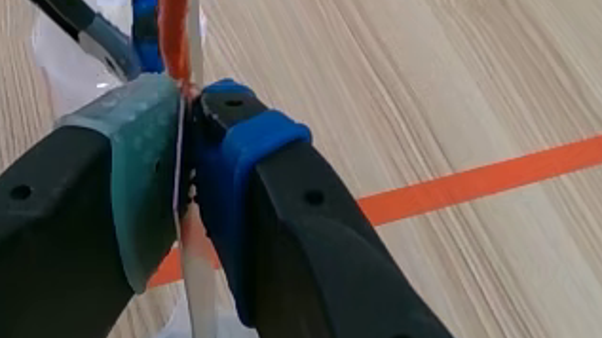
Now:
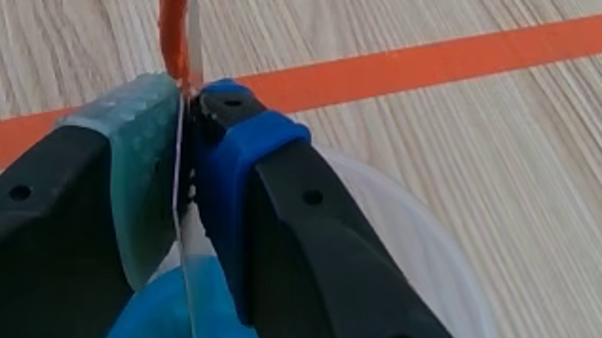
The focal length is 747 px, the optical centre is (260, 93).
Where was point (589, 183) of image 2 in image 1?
[461, 297]
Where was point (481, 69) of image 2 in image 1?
[391, 216]
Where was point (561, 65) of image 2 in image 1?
[448, 209]
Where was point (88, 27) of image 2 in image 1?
hidden
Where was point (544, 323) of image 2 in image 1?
out of view
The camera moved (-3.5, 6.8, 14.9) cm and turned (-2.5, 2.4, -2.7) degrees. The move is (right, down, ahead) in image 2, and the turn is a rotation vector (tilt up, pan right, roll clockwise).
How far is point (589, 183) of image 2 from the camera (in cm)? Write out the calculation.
In image 1: (461, 297)
Lens distortion: small
Without the rotation = (461, 297) rotated by (2.5, -2.4, 2.7) degrees = (417, 269)
Shift in x = 417 − 589 = -172 px
Pixels from centre = 417 − 260 = 157 px
Depth = (focal length × move right − pixels from centre × move ahead) / shift = (747 × (-3.5) − 157 × 14.9) / (-172) = (-2614.5 − 2339.3) / (-172) = -4953.8 / (-172) = 28.8 cm
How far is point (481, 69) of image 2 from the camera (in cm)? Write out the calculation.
In image 1: (391, 216)
Lens distortion: small
Without the rotation = (391, 216) rotated by (2.5, -2.4, 2.7) degrees = (353, 187)
Shift in x = 353 − 481 = -128 px
Pixels from centre = 353 − 260 = 93 px
Depth = (focal length × move right − pixels from centre × move ahead) / shift = (747 × (-3.5) − 93 × 14.9) / (-128) = (-2614.5 − 1385.7) / (-128) = -4000.2 / (-128) = 31.3 cm
